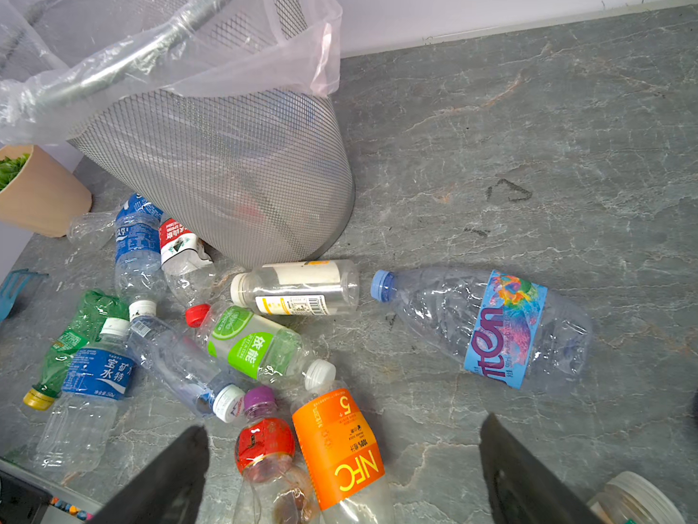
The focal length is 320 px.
camera-to-orange-label bottle at column 342, row 456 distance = 10.7 in.
closer one (the surface at column 560, row 135, the bin at column 228, row 173) = The bin at column 228, row 173.
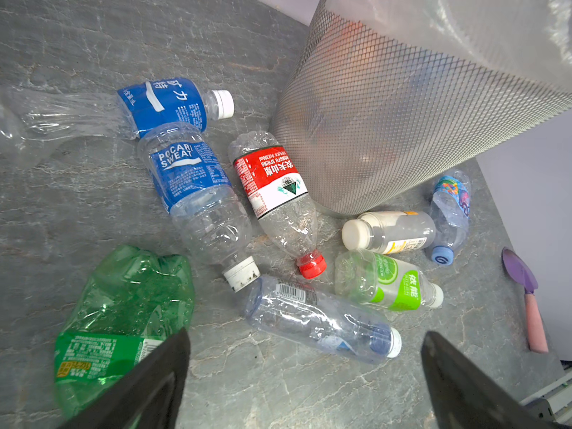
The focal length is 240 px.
camera-to-crushed green bottle at column 126, row 315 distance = 7.8 in.
closer one (the surface at column 315, row 265, the surface at column 277, row 296) = The surface at column 277, row 296.
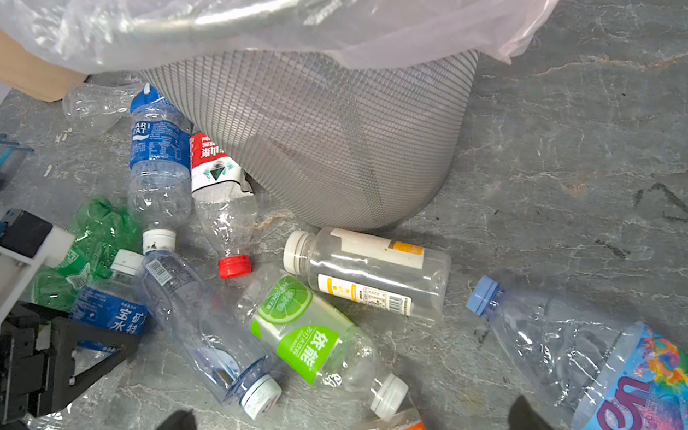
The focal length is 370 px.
camera-to-colourful blue label at column 639, row 393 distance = 9.8 in.
closer one (the blue-label bottle at column 109, row 311, the bin at column 321, row 133) = The bin.
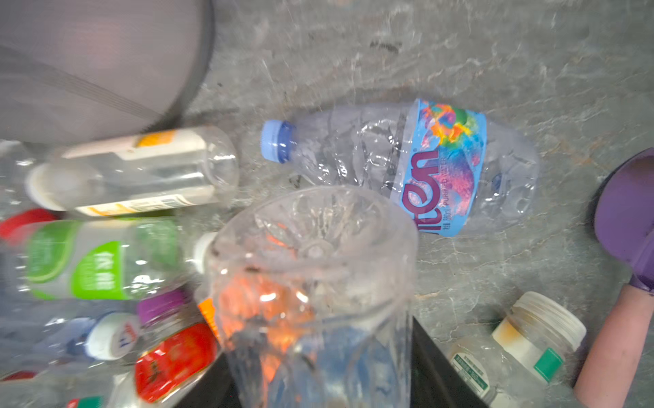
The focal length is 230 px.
camera-to-colourful-labelled bottle at column 424, row 158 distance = 6.2 in.
closer one (the surface at column 603, row 324, the surface at column 202, row 150) = The surface at column 202, row 150.
